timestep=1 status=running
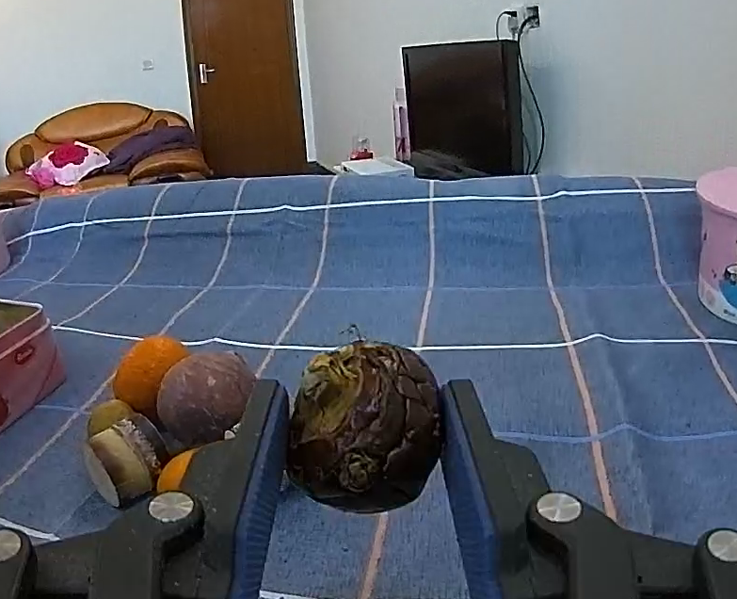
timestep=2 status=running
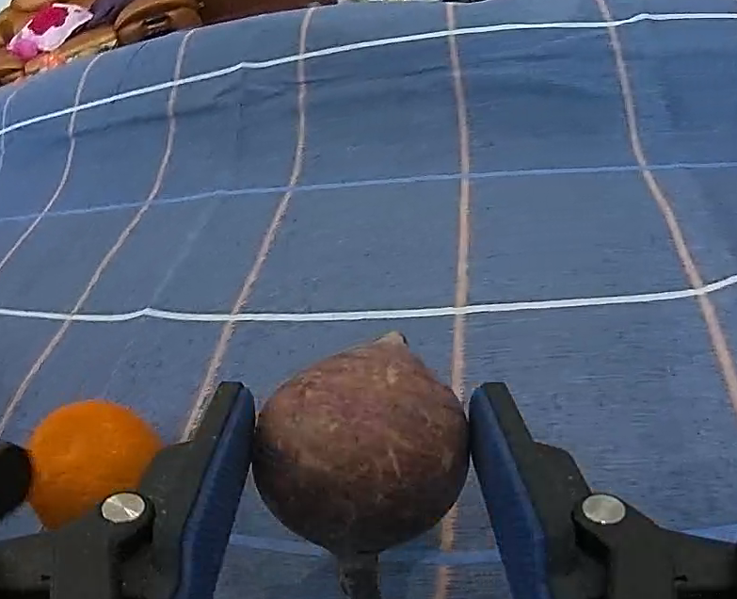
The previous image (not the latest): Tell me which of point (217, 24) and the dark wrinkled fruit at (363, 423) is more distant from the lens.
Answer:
point (217, 24)
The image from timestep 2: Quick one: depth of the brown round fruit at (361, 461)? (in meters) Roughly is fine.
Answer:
0.10 m
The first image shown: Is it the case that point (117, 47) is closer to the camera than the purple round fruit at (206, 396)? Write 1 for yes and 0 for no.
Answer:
0
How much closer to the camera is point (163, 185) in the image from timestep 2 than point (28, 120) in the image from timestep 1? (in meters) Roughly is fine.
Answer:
3.34 m
